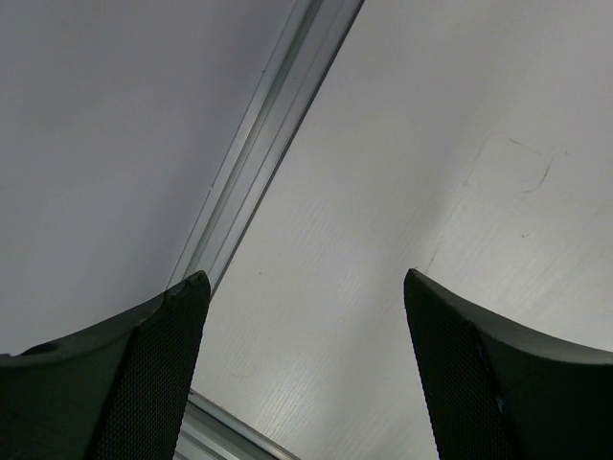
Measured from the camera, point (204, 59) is 278 mm away.
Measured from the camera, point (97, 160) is 322 mm away.
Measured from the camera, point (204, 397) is 361 mm away.
